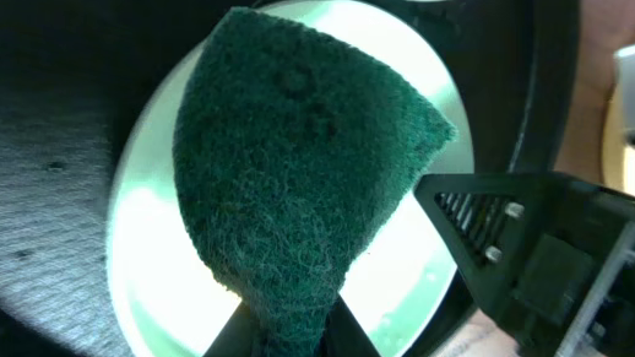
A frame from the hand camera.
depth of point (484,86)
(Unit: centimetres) 25.0 cm
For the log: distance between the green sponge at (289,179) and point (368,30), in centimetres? 12.8 cm
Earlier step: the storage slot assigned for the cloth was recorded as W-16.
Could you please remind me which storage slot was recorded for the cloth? Slot W-16
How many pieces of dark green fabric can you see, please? There is one piece of dark green fabric.
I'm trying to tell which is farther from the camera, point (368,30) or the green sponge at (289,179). point (368,30)
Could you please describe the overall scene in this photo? A dark green piece of fabric is in front of a round, whitish plate, seen close up. Black gripper parts reach in from the right and the bottom edge. The surroundings are mostly dark, with a brownish area towards the right.
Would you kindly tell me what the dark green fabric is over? A round, whitish plate
